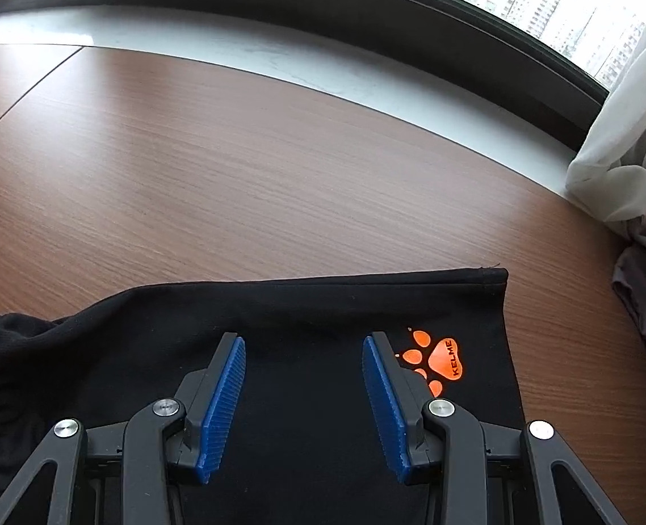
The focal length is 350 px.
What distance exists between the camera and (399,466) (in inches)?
2.86

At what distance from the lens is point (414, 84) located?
33.3 cm

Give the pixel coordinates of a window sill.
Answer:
(302, 50)

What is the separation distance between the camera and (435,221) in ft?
0.799

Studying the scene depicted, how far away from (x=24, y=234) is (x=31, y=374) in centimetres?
9.7

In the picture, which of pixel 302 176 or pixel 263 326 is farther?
pixel 302 176

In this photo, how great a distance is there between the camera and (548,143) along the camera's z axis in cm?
34.8

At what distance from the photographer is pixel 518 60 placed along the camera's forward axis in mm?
294

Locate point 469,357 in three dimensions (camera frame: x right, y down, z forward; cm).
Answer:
(9.0, 5.9, 19.6)

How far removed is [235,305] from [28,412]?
135mm

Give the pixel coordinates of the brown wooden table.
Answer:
(245, 175)

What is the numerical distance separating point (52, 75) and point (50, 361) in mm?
300

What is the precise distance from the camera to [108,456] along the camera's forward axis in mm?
63

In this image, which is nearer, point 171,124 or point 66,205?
point 66,205

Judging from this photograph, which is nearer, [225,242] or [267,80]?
[225,242]

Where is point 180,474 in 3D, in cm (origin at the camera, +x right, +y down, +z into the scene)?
(-3.2, 5.0, 6.6)

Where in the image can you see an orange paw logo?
[438,359]

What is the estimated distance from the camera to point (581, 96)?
0.294 meters

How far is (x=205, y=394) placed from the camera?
87 mm

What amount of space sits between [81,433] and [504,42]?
437 millimetres
